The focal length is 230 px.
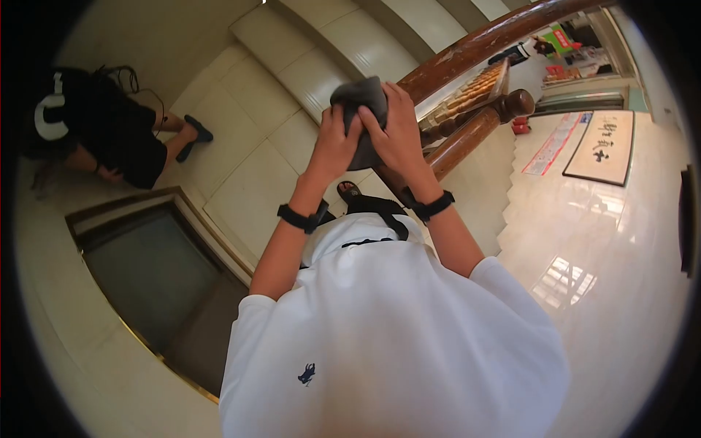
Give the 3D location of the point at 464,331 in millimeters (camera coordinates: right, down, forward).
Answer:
(125, 125, 209)

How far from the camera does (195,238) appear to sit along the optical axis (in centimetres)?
115.2

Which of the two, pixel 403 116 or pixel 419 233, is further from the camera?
pixel 419 233

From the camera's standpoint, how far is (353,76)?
932mm

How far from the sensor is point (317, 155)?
0.354 meters

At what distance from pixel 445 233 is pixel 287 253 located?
0.266m

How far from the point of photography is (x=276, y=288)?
34.2cm

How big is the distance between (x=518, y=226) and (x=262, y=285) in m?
1.970

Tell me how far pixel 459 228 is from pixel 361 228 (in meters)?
0.209

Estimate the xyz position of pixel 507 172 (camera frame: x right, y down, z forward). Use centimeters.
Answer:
(160.5, -51.8, 192.1)

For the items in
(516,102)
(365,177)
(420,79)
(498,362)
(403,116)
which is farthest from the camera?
(365,177)

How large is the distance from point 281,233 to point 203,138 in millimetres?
1257

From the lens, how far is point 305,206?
1.173 ft

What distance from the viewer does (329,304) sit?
12.05 inches

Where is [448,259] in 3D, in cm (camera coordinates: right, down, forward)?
(16.5, 6.6, 36.4)

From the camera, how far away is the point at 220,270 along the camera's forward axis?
47.50 inches

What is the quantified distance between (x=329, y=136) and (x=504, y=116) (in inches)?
24.09

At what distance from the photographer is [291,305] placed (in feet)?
1.052

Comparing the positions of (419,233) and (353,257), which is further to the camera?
(419,233)

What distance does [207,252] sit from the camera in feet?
3.871

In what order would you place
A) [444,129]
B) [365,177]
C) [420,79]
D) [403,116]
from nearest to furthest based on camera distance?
[403,116] → [420,79] → [444,129] → [365,177]

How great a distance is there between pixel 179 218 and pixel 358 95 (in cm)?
145.7
